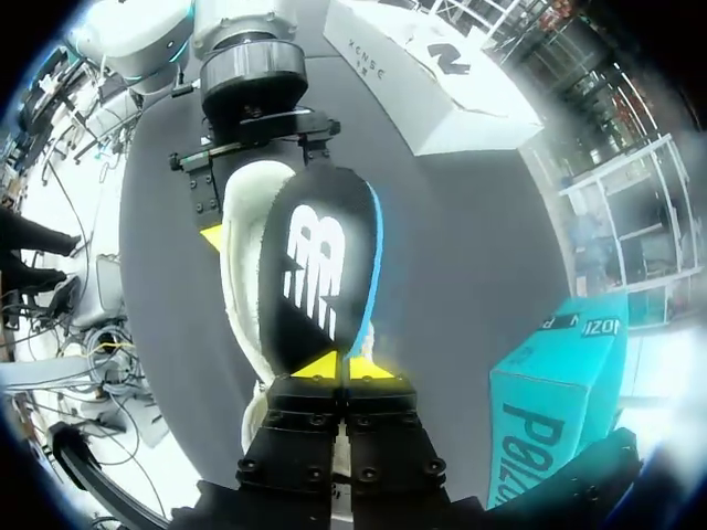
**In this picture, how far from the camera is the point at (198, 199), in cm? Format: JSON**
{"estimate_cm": 15.4}

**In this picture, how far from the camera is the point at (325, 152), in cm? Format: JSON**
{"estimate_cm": 18.2}

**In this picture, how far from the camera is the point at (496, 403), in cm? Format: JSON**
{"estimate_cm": 23.2}

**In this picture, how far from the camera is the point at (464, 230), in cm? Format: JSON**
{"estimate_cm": 27.3}

